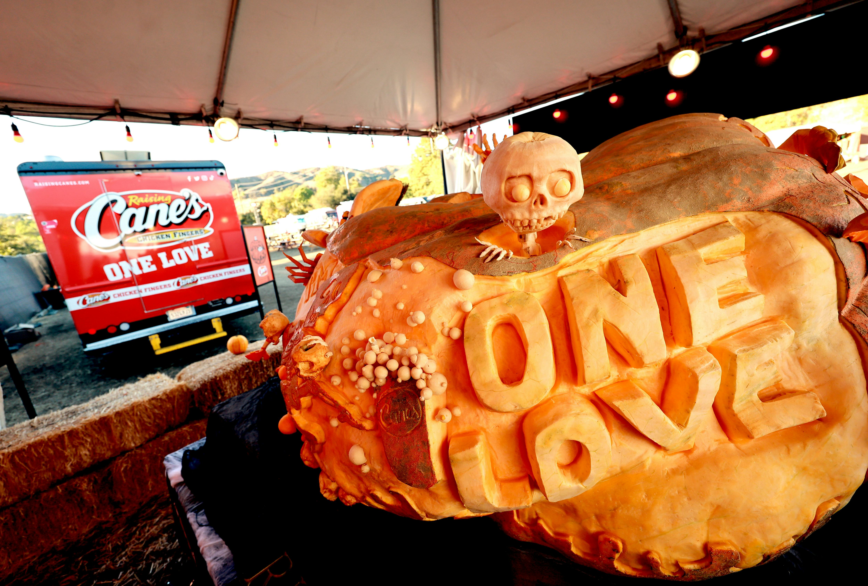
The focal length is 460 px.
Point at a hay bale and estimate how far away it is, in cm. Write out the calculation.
Location: (227, 375)
Edge pixels: (190, 389), (279, 356)
Apparent size = √((279 - 190)² + (389 - 356)²) = 95 px
Physical size ≈ 72.3 cm
Distance = focal length × physical size / apparent size = 460 × 72.3 / 95 = 350.1 cm
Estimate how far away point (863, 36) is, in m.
3.738
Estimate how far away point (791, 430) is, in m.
1.679
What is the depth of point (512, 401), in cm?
153.1
